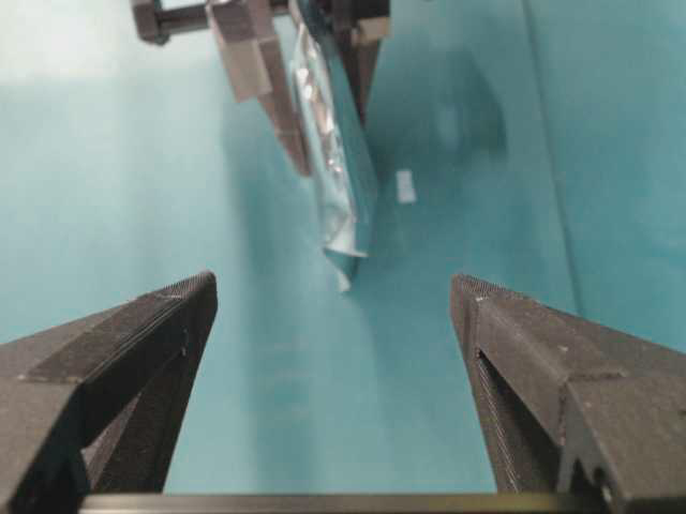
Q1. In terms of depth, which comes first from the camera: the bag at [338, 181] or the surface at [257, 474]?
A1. the bag at [338, 181]

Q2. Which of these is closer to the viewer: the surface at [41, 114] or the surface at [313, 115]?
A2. the surface at [313, 115]

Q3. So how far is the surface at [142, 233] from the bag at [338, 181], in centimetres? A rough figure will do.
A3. 16 centimeters

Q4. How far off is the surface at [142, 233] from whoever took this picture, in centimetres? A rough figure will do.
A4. 40 centimeters

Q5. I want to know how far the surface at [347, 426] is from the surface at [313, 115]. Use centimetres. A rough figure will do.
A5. 18 centimeters

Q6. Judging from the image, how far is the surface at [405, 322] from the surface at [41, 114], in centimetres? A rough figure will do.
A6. 24 centimeters

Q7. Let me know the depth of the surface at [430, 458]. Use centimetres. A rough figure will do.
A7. 38 centimeters

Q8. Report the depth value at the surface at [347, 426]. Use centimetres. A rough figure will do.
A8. 38 centimeters

